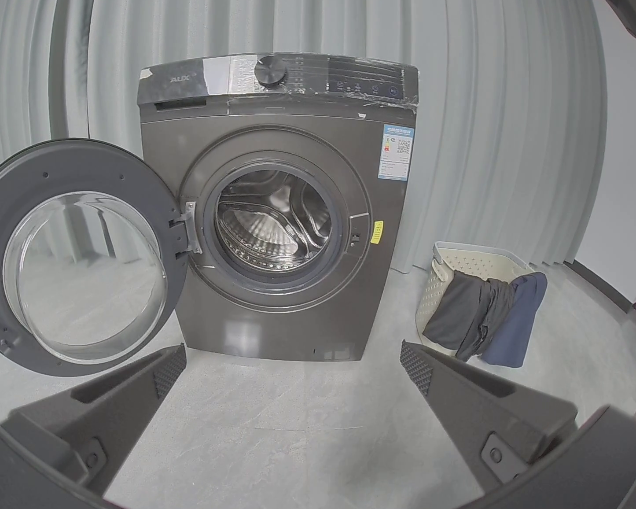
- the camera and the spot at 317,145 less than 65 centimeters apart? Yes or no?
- yes
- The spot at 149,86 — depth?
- About 31.4 centimeters.
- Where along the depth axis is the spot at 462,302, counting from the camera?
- Approximately 62.1 centimeters.
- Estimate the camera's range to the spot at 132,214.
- The spot at 132,214 sits about 32.8 centimeters away.
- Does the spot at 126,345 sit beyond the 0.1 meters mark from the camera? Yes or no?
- yes
